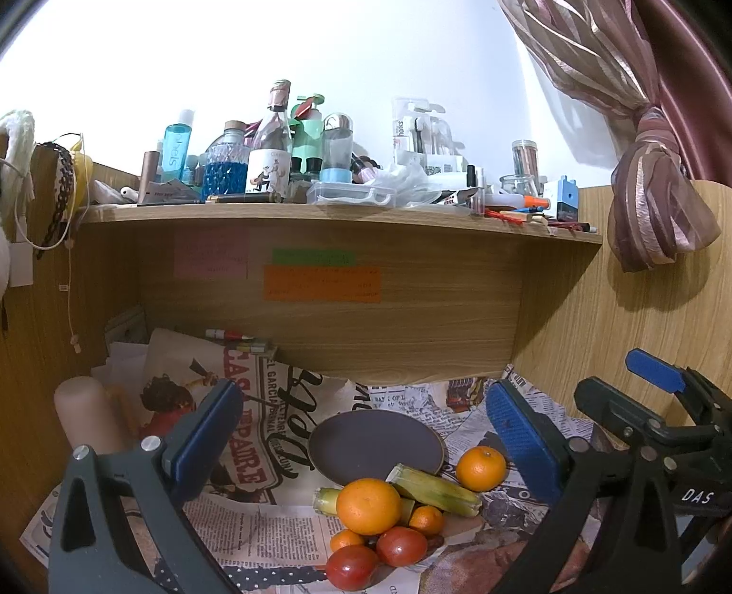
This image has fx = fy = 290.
I want to know how far the point at (384, 180) is from the camera. I need it in cm. Number only.
32.6

Give the depth of the point at (594, 271) relative to the camera. I need it in cm. Number only.
36.8

how far the point at (175, 210) from the point at (233, 505)
I need it in cm. Number only.
33.8

depth of the point at (452, 478)
I need it in cm. Number only.
33.2

Which one is less deep in the scene, the point at (601, 221) or the point at (437, 499)?
point at (437, 499)

Looking at this photo, what's the depth of the point at (175, 210), in cm? Number only.
25.0

